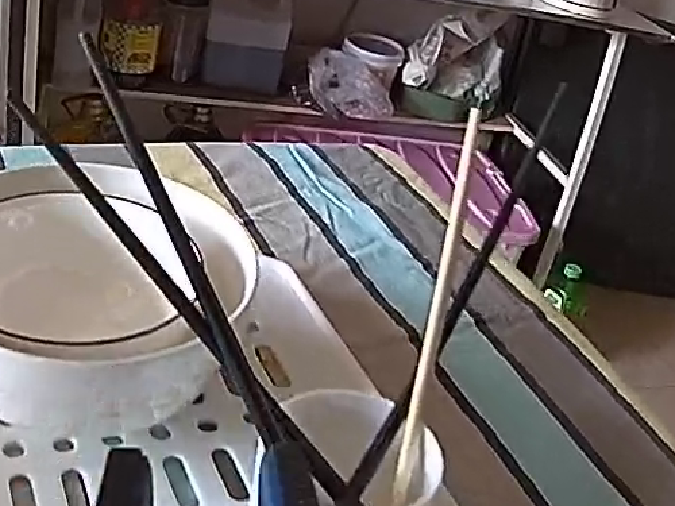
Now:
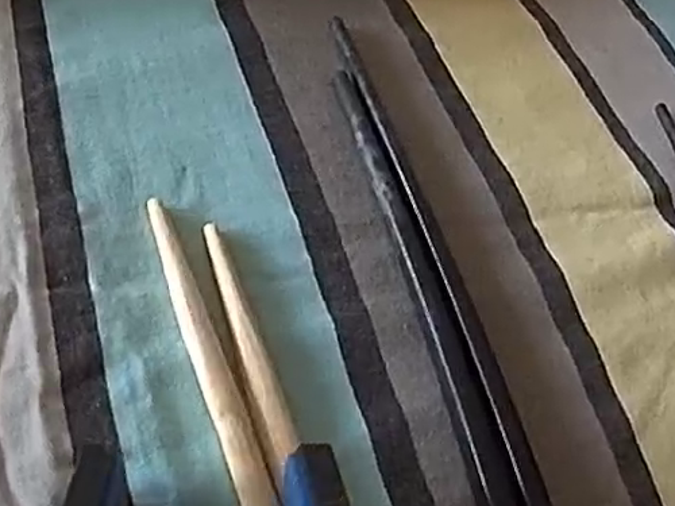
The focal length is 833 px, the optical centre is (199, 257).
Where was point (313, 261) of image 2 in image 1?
out of view
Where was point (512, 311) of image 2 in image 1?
out of view
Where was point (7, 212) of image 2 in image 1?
out of view
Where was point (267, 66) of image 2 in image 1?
out of view
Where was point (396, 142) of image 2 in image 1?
out of view
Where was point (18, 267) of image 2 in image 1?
out of view
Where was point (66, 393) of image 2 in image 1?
out of view
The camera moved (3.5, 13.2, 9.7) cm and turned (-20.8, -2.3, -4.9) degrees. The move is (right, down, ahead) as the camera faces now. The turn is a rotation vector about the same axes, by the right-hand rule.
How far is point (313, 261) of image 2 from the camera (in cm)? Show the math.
Match in image 1: out of view, so can't triangulate
Depth by eye: about 16.4 cm
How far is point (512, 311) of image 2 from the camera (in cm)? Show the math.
Match in image 1: out of view, so can't triangulate
Depth by eye: about 16.6 cm
